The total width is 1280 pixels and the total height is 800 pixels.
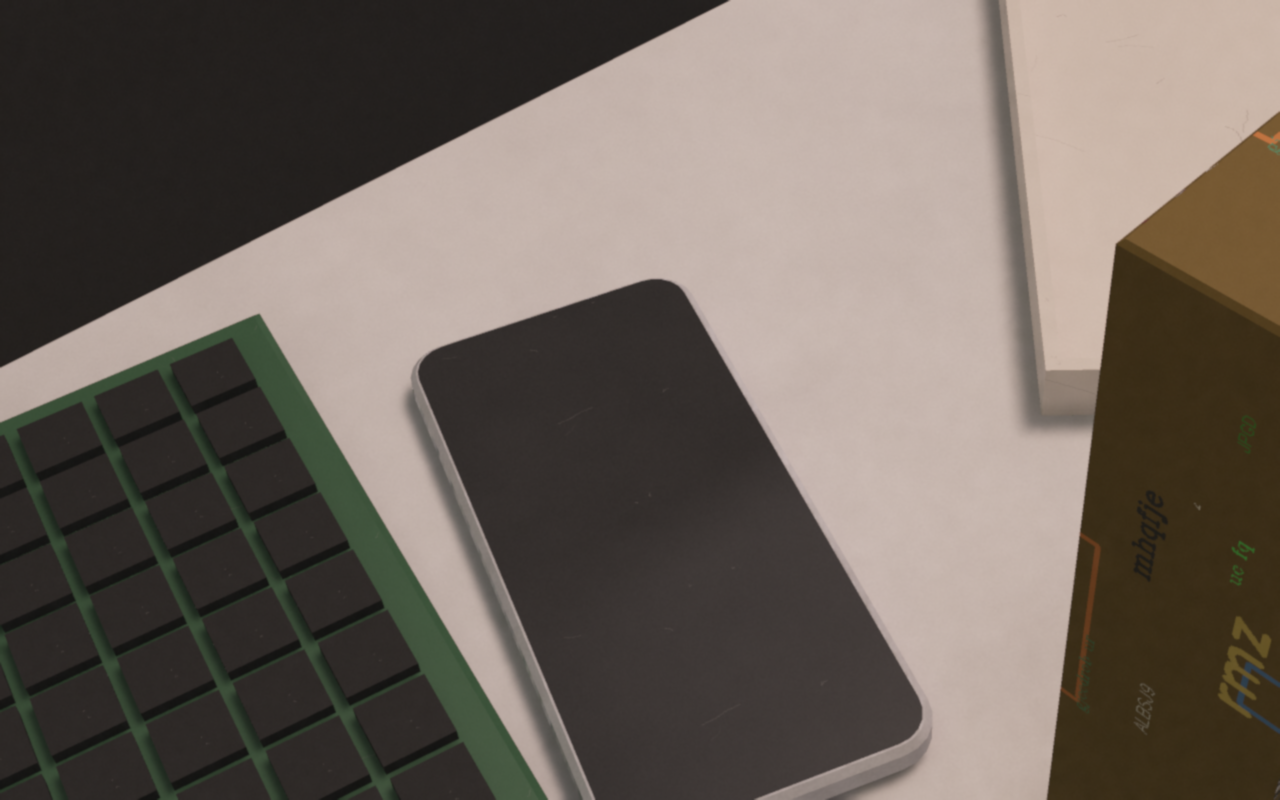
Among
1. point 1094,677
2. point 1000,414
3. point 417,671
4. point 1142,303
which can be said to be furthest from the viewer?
point 1000,414

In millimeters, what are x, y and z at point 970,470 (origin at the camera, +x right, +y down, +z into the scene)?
(75, 16, 445)

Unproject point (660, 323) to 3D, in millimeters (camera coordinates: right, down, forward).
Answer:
(5, -19, 474)

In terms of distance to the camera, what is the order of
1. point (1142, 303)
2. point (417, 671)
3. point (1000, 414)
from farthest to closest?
point (1000, 414)
point (417, 671)
point (1142, 303)

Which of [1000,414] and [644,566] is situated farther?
[1000,414]

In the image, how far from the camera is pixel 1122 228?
19.26 inches

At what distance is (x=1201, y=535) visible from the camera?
260 millimetres

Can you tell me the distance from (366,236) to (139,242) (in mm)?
184

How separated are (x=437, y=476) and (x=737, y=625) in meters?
0.09

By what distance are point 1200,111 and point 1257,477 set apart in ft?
0.96

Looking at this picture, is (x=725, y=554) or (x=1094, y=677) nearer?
(x=1094, y=677)

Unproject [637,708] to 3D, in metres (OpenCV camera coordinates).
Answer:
(-0.001, 0.063, 0.400)

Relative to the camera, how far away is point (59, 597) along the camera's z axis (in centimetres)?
42.2

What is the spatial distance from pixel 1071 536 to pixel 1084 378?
3.8 cm

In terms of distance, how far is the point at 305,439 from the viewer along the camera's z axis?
45.0 centimetres

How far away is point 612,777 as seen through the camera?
0.39 meters

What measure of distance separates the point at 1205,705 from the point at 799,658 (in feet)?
0.43

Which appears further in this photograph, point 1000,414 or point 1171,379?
point 1000,414

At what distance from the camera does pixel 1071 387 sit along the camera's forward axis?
1.465 ft

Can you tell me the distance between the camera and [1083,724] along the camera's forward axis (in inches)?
12.29

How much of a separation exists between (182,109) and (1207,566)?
464mm

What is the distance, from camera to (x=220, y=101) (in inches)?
25.84

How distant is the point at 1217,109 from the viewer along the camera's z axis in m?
0.52
